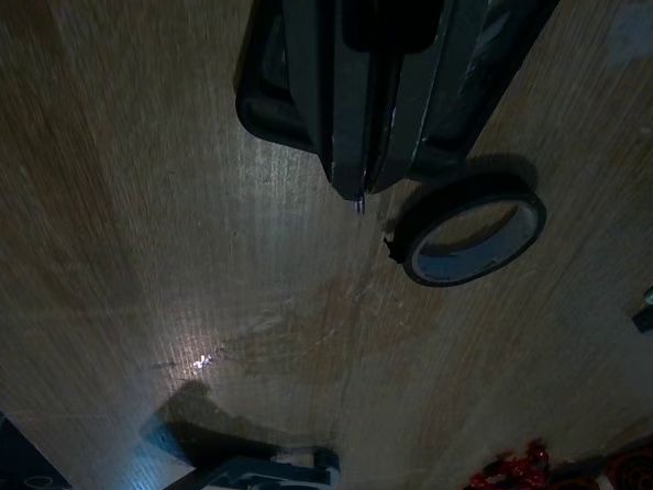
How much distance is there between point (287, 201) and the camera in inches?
5.47

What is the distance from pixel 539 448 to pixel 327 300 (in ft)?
0.972

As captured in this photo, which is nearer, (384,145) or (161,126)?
(384,145)

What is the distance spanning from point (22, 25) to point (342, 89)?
0.247 ft

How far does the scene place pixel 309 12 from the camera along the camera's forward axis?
0.063 m

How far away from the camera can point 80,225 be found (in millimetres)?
133

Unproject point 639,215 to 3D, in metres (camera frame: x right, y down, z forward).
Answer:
(0.125, -0.012, 0.170)

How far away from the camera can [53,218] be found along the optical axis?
0.130 meters

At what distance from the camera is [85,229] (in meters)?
0.134

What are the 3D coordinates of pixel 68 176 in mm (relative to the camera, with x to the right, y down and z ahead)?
(-72, -19, 121)

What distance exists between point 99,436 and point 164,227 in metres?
0.158

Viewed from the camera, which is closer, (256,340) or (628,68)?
(628,68)

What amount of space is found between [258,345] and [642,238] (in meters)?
0.171

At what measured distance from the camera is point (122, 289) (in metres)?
0.156

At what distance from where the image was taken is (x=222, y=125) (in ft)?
0.385

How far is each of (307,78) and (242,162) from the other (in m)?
0.058

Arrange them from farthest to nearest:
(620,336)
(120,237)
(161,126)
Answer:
1. (620,336)
2. (120,237)
3. (161,126)

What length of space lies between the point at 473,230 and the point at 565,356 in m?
0.142

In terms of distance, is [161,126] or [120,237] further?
[120,237]

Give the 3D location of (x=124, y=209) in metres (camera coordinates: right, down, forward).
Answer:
(-0.061, -0.011, 0.132)

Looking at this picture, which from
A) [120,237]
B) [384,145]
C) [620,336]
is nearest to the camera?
[384,145]

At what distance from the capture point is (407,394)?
0.255m

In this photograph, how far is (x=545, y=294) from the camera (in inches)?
7.91
